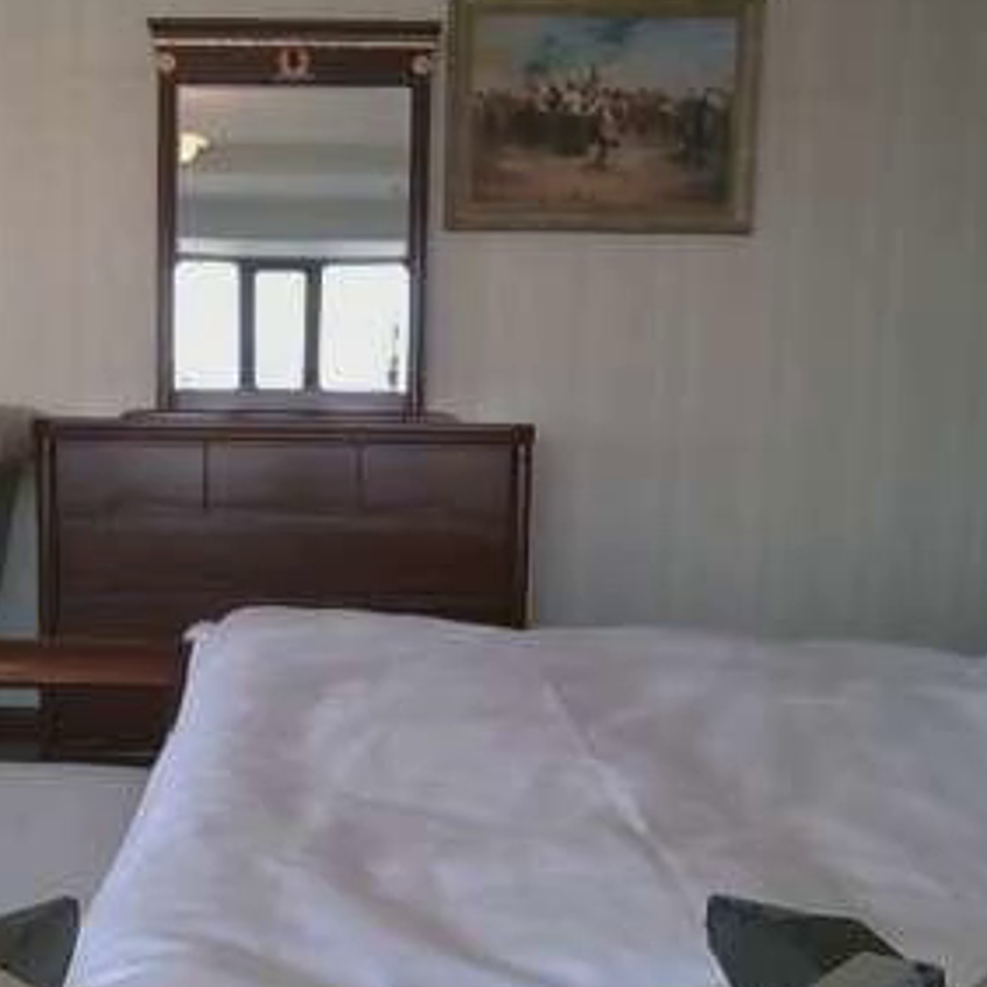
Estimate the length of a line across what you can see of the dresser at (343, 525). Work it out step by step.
Real span: about 113.7 cm
Edges: (40, 525), (526, 525)
Apparent span = 526 - 40 = 486 px
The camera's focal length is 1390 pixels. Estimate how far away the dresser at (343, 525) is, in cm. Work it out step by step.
Depth = focal length * real span / apparent span = 1390 * 113.7 / 486 = 325.2 cm
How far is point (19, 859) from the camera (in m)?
1.332
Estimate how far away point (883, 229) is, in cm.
360.1
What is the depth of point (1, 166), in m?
3.605
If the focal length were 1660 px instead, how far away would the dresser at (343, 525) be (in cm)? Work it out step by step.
Depth = focal length * real span / apparent span = 1660 * 113.7 / 486 = 388.4 cm
